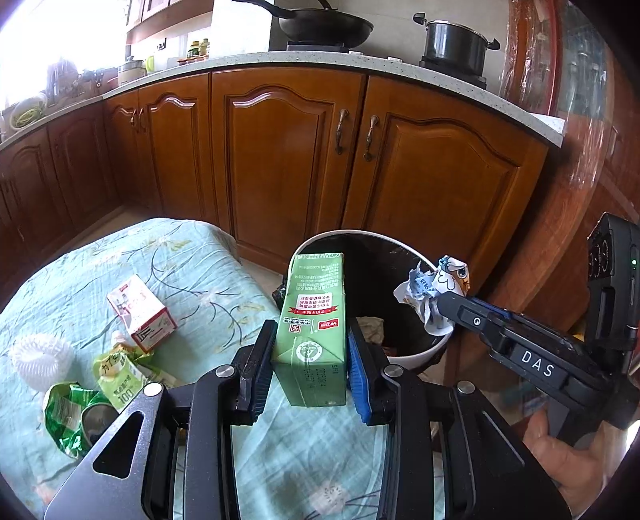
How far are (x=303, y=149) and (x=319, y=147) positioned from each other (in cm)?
4.5

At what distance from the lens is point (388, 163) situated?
52.0cm

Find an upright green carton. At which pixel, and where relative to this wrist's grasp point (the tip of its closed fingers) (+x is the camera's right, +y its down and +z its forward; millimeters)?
[314, 328], offset (3, -6, -24)

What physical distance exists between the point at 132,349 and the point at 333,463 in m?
0.208

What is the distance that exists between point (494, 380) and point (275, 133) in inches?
40.79

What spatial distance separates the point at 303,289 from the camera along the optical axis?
4.99 inches

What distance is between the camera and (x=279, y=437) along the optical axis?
15.8 cm

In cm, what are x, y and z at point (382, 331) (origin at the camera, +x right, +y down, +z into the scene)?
(11.6, 10.6, 36.3)

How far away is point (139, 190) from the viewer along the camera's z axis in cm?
101.5

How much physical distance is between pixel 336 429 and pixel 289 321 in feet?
0.417

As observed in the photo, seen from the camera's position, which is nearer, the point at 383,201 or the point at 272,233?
the point at 383,201

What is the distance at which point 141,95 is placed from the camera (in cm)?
65.6

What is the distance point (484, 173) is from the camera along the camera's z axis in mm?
422

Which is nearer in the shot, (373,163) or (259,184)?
(373,163)

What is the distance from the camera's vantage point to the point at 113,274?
26.5 cm

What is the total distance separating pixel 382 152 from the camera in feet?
1.671

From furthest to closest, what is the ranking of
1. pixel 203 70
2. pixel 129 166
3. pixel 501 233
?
pixel 129 166 → pixel 203 70 → pixel 501 233

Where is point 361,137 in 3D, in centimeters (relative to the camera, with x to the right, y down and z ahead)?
(12.2, -28.5, 50.4)
